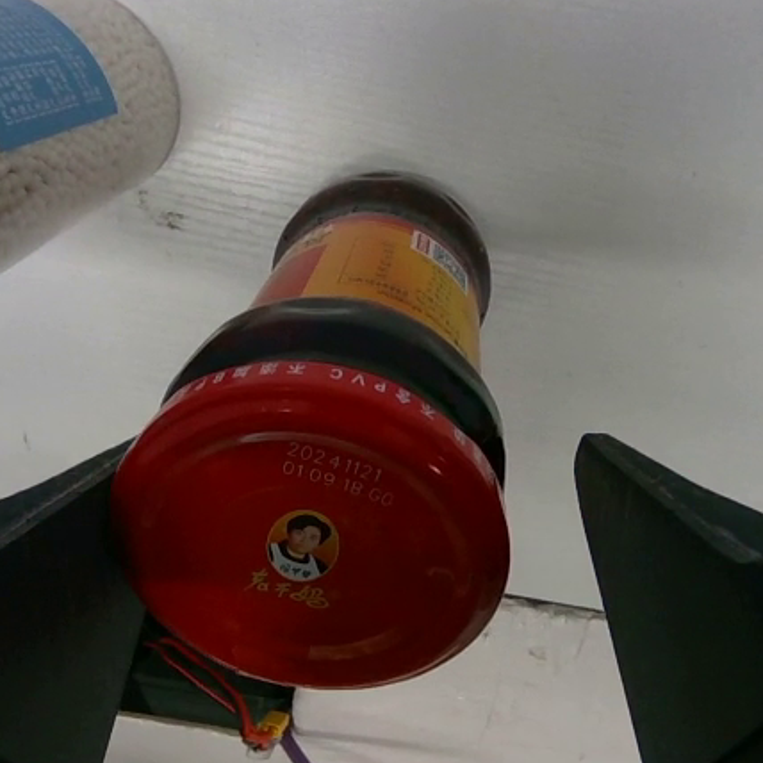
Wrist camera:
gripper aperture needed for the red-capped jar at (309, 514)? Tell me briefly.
A grasp on the red-capped jar at (309, 514) requires a jaw opening of about 2.4 inches.
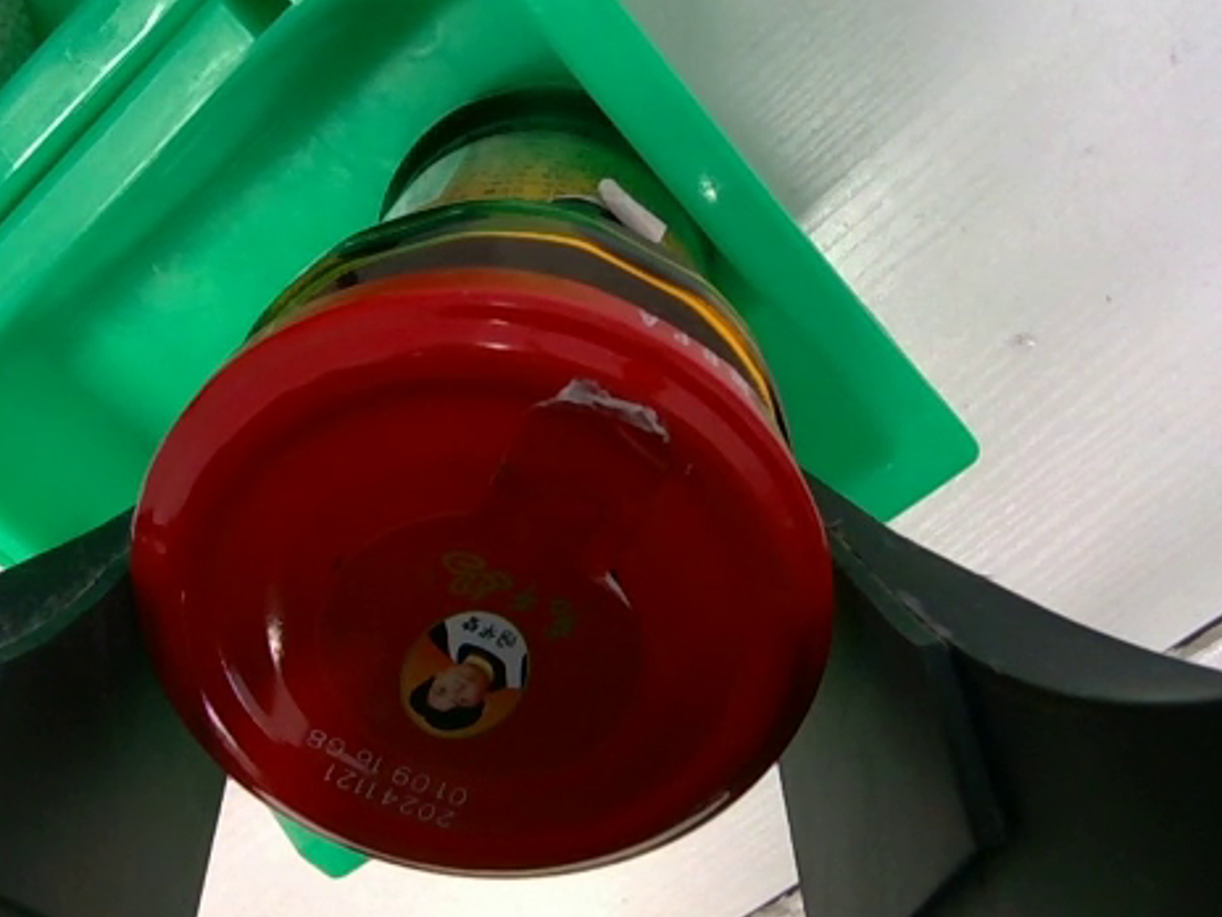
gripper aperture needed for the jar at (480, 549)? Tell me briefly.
A grasp on the jar at (480, 549) requires a jaw opening of about 2.5 inches.
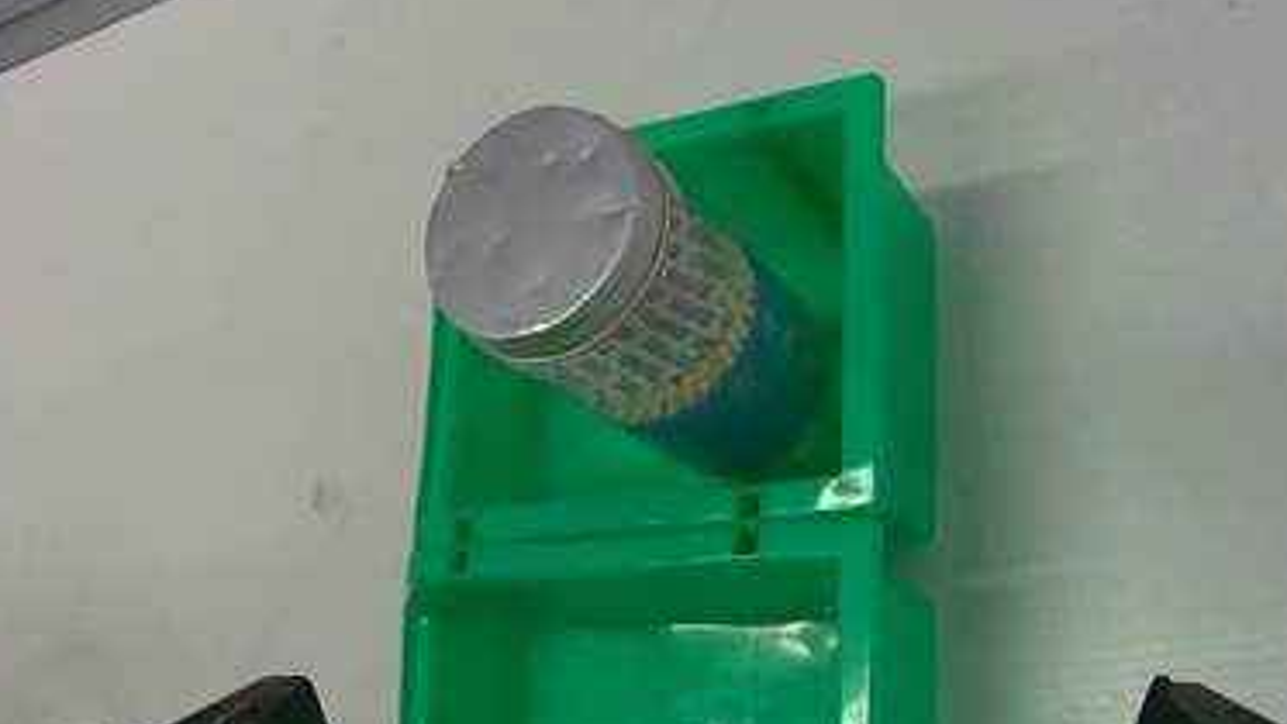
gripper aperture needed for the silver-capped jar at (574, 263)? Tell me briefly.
A grasp on the silver-capped jar at (574, 263) requires a jaw opening of about 2.1 inches.
